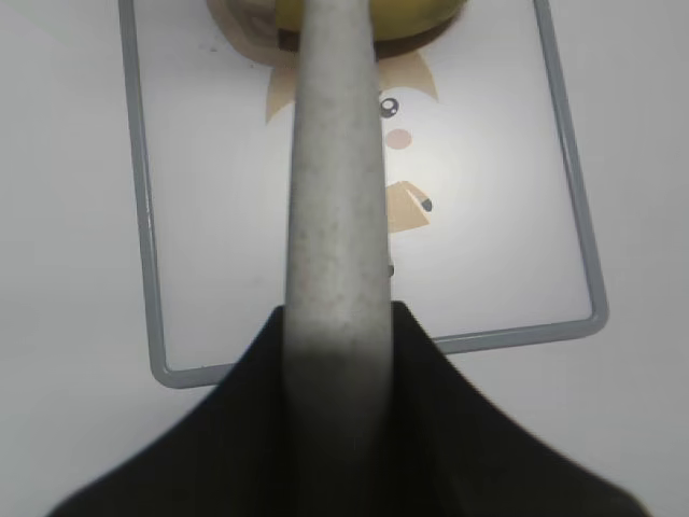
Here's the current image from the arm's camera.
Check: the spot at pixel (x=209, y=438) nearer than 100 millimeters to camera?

Yes

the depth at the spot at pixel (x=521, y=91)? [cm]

26.4 centimeters

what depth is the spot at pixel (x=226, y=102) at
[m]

0.270 meters

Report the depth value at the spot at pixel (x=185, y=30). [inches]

10.8 inches

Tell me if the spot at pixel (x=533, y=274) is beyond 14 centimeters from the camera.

Yes

